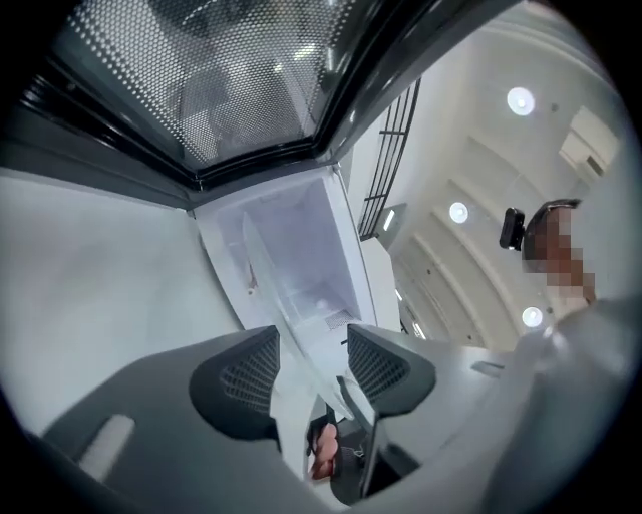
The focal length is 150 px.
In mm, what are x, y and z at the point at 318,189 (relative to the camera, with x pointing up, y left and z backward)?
(111, -3, -243)

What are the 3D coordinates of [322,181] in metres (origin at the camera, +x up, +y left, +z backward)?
(0.117, -0.009, -0.226)

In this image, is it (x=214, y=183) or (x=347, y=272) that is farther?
(x=347, y=272)

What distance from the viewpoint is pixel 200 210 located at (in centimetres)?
19.1

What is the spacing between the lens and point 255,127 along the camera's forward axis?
0.367 feet

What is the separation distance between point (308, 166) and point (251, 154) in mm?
83

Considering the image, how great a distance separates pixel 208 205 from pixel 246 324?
20.4 cm

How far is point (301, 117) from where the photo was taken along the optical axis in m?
0.116

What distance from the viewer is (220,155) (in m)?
0.130

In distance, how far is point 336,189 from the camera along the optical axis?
23.1cm

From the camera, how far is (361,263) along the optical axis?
0.857 feet

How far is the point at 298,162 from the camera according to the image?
0.180 meters

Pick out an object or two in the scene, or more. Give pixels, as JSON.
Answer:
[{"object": "plate", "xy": [263, 269]}]

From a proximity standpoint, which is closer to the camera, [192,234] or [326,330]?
[192,234]

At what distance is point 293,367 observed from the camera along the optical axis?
260 millimetres

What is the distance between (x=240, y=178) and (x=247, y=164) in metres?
0.020

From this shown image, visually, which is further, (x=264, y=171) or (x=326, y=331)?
(x=326, y=331)

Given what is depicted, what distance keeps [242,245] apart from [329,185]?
17.1 centimetres
